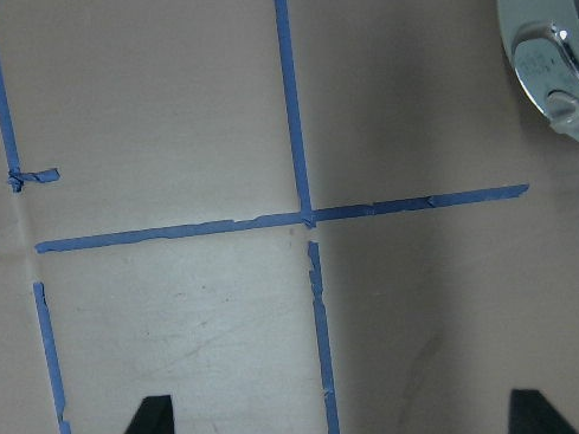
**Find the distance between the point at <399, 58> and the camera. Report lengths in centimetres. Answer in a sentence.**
The point at <399, 58> has a depth from the camera of 43.2 cm.

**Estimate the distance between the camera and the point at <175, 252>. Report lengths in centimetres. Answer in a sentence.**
The point at <175, 252> has a depth from the camera of 47.6 cm.

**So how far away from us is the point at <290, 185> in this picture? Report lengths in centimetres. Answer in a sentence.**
Looking through the camera, the point at <290, 185> is about 45.9 cm away.

